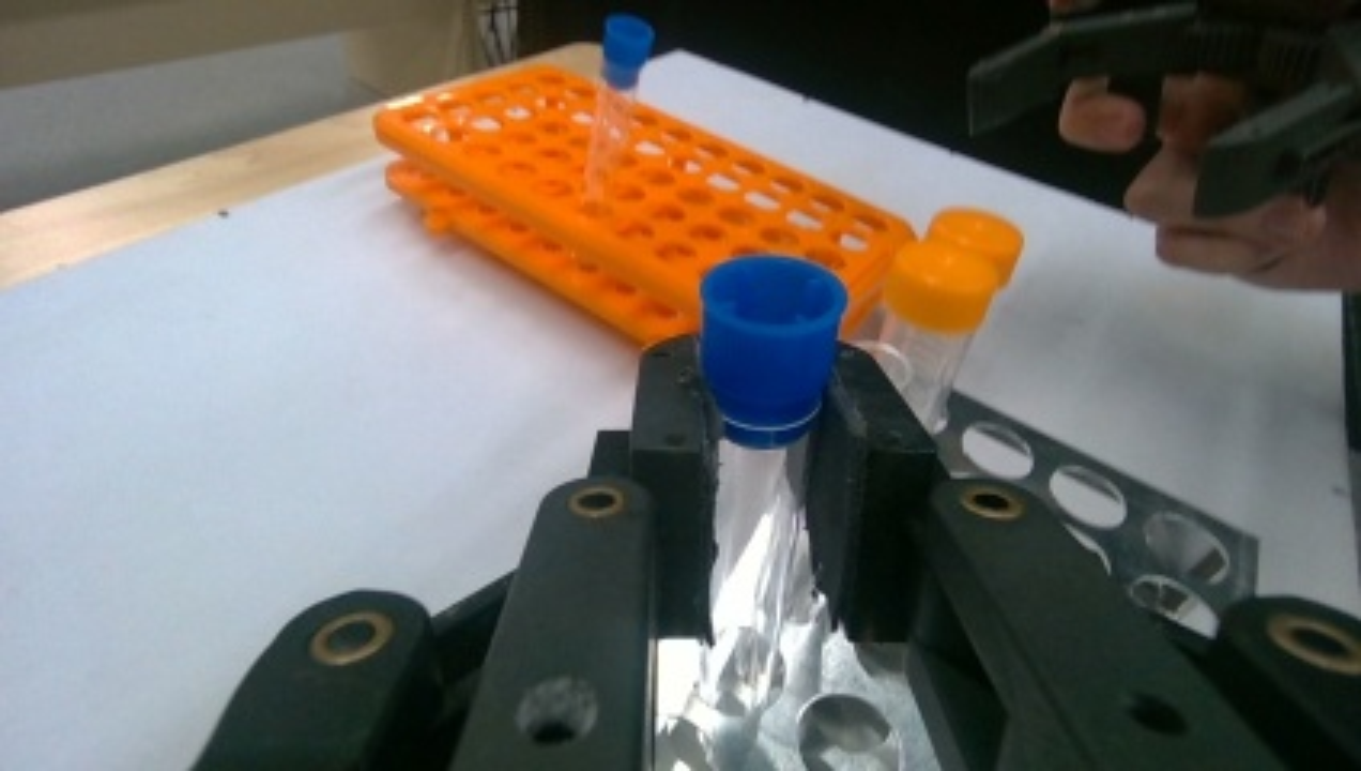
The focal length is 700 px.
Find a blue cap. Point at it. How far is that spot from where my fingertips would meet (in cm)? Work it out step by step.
Where the fingertips would meet: pixel (739, 431), depth ≈ 11.4 cm
Blue cap: pixel (771, 297), depth ≈ 9.1 cm
Ahead = object depth - fingertip depth = 9.1 - 11.4 = -2.3 cm
Right of the fingertips ≈ 0.2 cm
Down from the fingertips ≈ -1.9 cm
Distance = √(ahead² + right² + down²) = √((-2.3)² + 0.2² + (-1.9)²) = 3.0 cm
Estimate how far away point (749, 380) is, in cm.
8.5
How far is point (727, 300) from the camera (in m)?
0.090
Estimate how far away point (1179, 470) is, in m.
0.291
